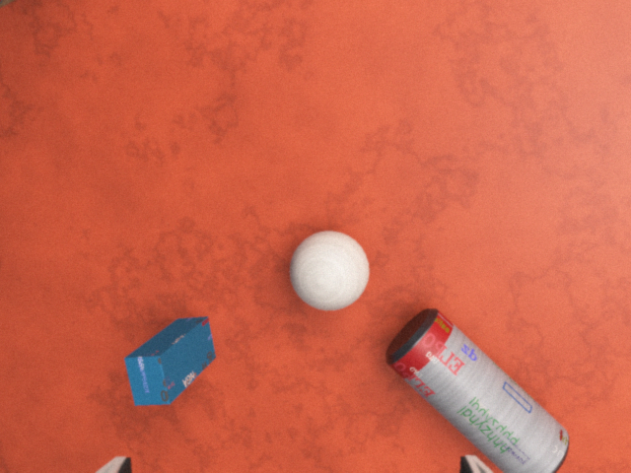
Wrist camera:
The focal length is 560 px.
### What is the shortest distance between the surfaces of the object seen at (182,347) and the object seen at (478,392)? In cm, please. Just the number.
14.6

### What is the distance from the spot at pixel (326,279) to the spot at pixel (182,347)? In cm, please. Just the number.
12.7

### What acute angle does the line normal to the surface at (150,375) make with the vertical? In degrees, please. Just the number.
0

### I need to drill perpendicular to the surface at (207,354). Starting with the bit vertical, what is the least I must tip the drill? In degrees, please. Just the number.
90

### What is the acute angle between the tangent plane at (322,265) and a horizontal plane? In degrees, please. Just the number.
23

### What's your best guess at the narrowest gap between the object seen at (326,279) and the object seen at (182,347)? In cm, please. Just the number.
9.2

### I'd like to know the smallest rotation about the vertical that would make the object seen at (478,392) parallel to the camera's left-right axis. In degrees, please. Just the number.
41

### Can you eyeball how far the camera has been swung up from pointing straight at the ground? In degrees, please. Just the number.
18

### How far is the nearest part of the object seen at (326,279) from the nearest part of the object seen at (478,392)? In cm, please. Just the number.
4.2

